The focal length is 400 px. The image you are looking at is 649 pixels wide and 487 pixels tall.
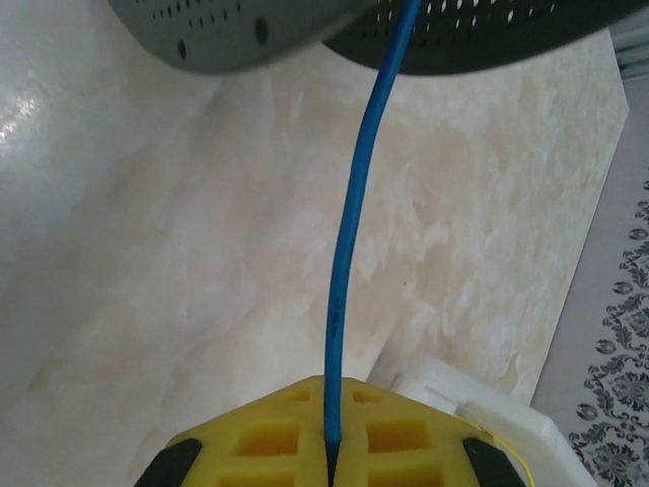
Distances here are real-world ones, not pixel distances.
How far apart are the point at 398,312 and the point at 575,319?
9.63 inches

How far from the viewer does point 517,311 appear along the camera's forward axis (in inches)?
12.82

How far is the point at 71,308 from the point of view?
12.8 centimetres

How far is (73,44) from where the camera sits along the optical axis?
122 millimetres

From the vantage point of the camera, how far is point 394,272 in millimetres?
225

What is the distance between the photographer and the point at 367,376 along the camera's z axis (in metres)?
0.218

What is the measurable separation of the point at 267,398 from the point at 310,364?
11.6cm

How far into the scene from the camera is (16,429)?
121 mm

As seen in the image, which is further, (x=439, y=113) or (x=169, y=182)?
(x=439, y=113)

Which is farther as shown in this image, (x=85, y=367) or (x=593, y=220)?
(x=593, y=220)

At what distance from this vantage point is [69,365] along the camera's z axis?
0.129 m

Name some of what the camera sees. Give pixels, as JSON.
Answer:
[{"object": "blue wire", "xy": [345, 233]}]

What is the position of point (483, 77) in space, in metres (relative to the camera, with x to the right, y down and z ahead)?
(0.107, -0.115, 0.267)

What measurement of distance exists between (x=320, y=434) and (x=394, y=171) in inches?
6.84

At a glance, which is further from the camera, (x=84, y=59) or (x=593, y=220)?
(x=593, y=220)

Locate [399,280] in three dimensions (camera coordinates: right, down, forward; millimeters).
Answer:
(42, 19, 229)

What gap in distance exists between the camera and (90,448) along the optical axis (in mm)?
134

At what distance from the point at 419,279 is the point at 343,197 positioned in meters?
0.078
